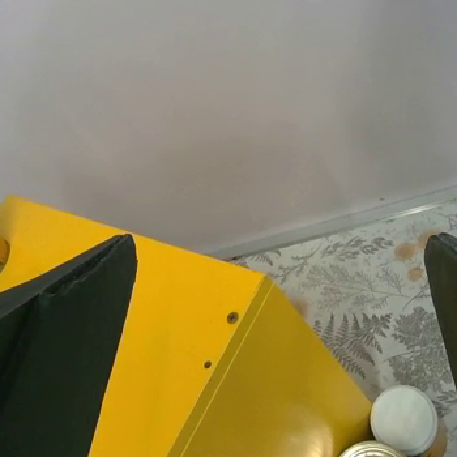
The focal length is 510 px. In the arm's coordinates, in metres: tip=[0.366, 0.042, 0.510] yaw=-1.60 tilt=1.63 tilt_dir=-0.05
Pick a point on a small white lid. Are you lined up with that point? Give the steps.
Small white lid: at (405, 419)
Where the gripper would land if lowered vertically: below the picture
Gap right in the picture ≈ -0.045 m
Gap up in the picture ≈ 0.086 m
Picture right, in the arm's axes = (cos(yaw), sin(yaw)) = (cos(-1.60), sin(-1.60)) = (-0.029, -1.000)
Picture up, in the arm's axes = (-sin(yaw), cos(yaw)) = (1.000, -0.029)
Move = gap right × picture right + gap up × picture up = -0.045 × (-0.029, -1.000) + 0.086 × (1.000, -0.029) = (0.087, 0.043) m
New position = tip + move = (0.366, 0.042) + (0.087, 0.043) = (0.453, 0.085) m
Length of the move = √(0.087² + 0.043²) = 0.097 m
Lined up (within 0.02 m)? 0.097 ≥ 0.02, so no
